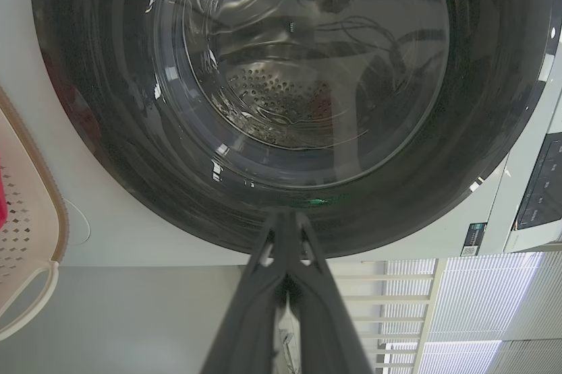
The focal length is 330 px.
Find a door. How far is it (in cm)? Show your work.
Position in the image: (87, 98)
Opposite edges: (56, 93), (540, 93)
Size in pixels = 540 - 56 = 484 px
Physical size ~ 48.3 cm
Depth = focal length * physical size / size in pixels = 330 * 48.3 / 484 = 32.9 cm
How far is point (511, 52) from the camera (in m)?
0.292
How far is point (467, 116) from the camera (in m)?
0.343
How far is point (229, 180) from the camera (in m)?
0.413
